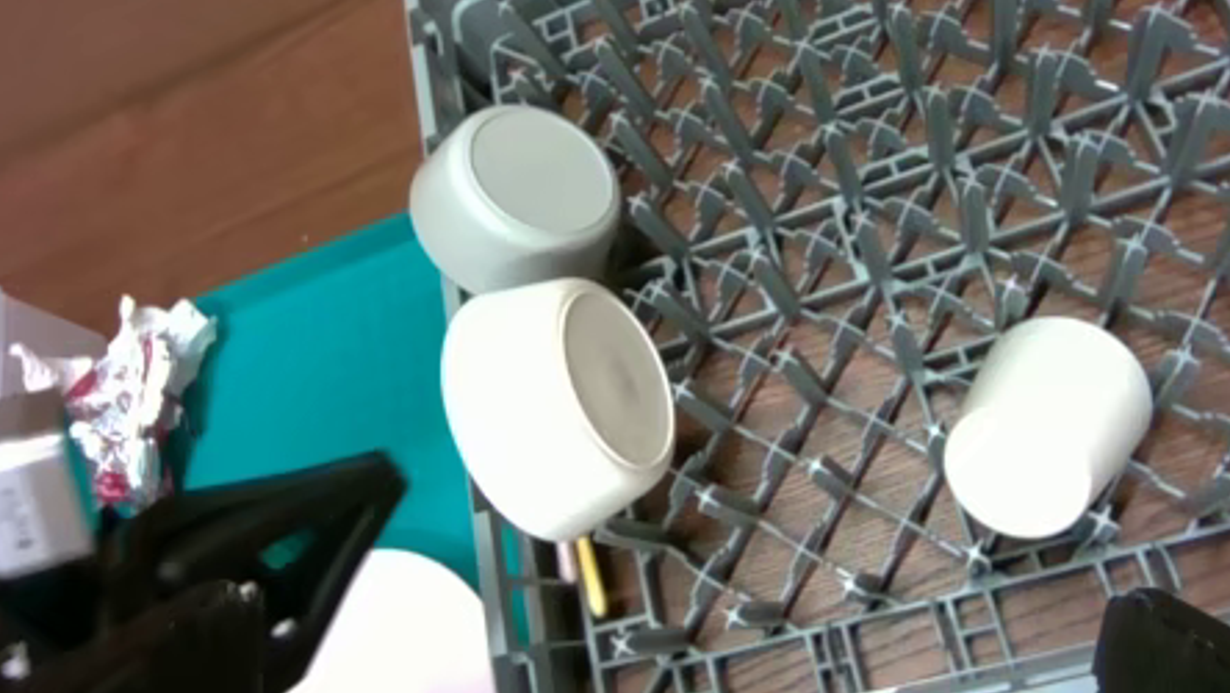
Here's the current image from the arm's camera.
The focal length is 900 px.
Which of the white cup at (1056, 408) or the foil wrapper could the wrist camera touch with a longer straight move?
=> the foil wrapper
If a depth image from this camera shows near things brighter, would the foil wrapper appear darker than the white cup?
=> yes
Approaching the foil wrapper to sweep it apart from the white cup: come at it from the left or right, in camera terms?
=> right
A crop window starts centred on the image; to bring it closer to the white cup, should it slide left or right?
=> right
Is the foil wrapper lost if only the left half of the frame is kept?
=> no
